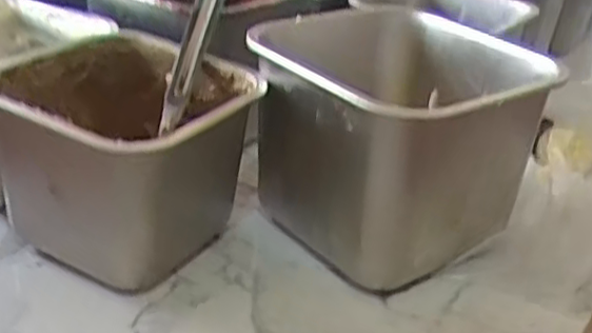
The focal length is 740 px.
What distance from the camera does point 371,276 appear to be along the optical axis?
15.01 inches

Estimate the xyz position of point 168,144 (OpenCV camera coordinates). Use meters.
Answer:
(-0.055, -0.009, 0.318)

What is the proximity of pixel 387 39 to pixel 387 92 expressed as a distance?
0.041 m

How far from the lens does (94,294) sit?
1.196 feet

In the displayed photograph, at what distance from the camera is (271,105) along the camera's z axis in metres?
0.400

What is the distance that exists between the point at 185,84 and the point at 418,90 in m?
0.160

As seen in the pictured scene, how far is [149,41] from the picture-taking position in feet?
1.388

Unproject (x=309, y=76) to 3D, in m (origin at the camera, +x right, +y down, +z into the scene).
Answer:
(0.006, -0.043, 0.353)

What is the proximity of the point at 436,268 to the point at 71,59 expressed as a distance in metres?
0.229

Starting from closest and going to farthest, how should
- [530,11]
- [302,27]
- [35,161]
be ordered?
[35,161], [302,27], [530,11]

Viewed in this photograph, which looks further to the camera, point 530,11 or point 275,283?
point 530,11

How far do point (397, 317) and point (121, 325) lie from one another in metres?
0.136

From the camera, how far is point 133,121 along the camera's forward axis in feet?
1.417

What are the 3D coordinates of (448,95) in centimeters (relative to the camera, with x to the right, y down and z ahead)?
(9.7, -4.5, 47.2)

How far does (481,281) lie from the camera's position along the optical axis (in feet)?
1.285

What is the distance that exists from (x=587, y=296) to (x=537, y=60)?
0.131 metres

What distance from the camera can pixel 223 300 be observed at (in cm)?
37.1

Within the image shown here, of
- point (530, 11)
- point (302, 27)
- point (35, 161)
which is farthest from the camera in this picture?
point (530, 11)

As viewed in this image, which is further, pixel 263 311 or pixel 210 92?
pixel 210 92

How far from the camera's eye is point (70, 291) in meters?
0.366

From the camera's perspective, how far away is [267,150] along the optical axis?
0.421 meters

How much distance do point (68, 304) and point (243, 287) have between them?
8.8cm
